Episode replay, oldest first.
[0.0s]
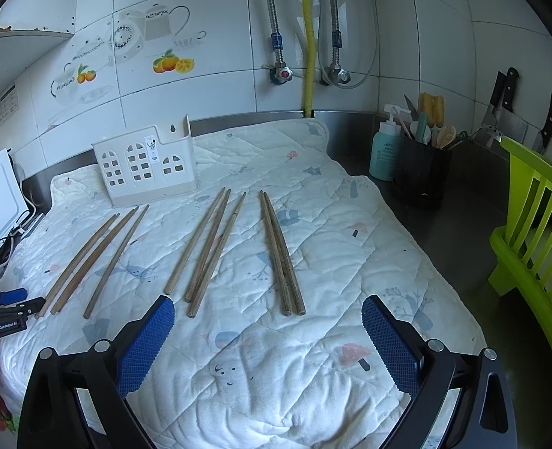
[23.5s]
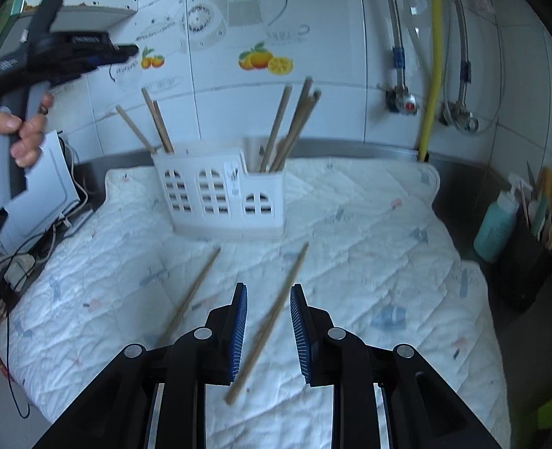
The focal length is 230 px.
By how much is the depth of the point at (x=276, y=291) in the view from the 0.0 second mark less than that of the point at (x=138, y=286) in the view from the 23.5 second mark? 0.055 m
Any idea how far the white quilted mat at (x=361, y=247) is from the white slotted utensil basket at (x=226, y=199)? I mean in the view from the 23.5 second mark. 0.210 m
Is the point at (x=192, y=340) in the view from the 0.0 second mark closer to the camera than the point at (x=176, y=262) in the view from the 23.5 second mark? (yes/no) yes
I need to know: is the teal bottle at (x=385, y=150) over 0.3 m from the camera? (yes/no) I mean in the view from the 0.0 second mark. yes
